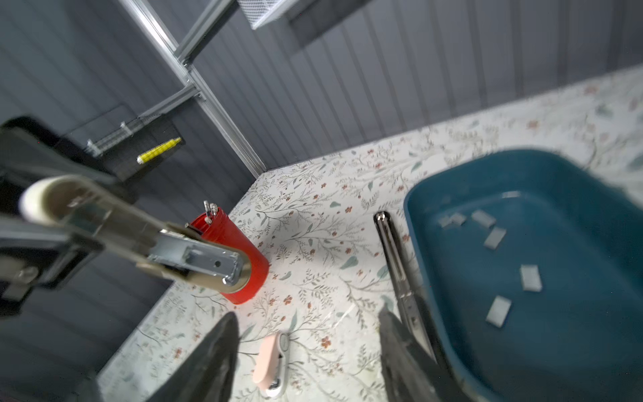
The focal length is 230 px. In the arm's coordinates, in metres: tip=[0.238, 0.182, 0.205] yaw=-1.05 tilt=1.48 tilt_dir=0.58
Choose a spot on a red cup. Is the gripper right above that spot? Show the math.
Red cup: at (257, 273)
Where the gripper would land: below the image
Offset right in the image ≈ -0.223 m
Offset up in the image ≈ 0.241 m
Image right, in the arm's axes = (cos(yaw), sin(yaw)) = (cos(-1.05), sin(-1.05)) = (0.498, -0.867)
Image up, in the arm's axes = (-sin(yaw), cos(yaw)) = (0.867, 0.498)
Move = offset right × image right + offset up × image up = -0.223 × (0.498, -0.867) + 0.241 × (0.867, 0.498) = (0.098, 0.313) m
Goal = tip + move = (0.238, 0.182) + (0.098, 0.313) = (0.336, 0.495) m
Distance to move = √(0.098² + 0.313²) = 0.328 m
Lined up (within 0.02 m)? 0.328 ≥ 0.02, so no
